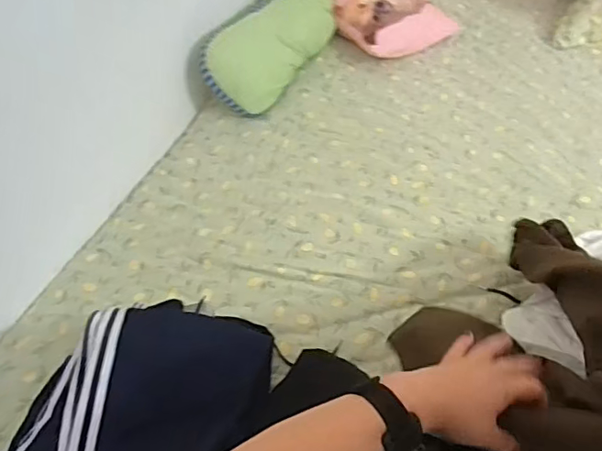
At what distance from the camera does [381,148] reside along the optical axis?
114.4cm

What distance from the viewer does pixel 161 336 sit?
785mm

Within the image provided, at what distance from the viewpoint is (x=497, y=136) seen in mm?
1134

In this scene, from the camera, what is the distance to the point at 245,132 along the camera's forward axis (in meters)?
1.23

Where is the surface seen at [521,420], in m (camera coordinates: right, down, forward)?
(0.188, 0.167, 0.406)

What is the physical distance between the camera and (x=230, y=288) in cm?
97.1

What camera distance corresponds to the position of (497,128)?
1145 millimetres

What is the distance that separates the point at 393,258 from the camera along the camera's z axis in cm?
95.6

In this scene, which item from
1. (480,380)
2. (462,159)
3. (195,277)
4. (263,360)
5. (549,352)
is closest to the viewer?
(480,380)

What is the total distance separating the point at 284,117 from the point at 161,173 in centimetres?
29.6

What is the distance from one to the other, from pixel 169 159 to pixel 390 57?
586mm

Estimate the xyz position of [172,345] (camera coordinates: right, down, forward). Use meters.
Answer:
(-0.177, 0.173, 0.776)

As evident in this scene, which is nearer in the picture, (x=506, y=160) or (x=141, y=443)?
(x=141, y=443)

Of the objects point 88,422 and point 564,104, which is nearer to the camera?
point 88,422

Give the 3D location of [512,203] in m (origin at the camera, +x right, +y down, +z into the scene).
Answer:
(0.441, -0.048, 1.020)

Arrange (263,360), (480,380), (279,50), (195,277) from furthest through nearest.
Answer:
(279,50)
(195,277)
(263,360)
(480,380)

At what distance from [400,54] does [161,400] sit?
0.99 metres

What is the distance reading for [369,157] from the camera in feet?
3.72

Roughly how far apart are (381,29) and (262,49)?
0.974 feet

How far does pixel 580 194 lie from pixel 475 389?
0.75 meters

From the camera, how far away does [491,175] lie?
1.07 metres

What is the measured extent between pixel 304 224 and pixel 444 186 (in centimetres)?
30.1
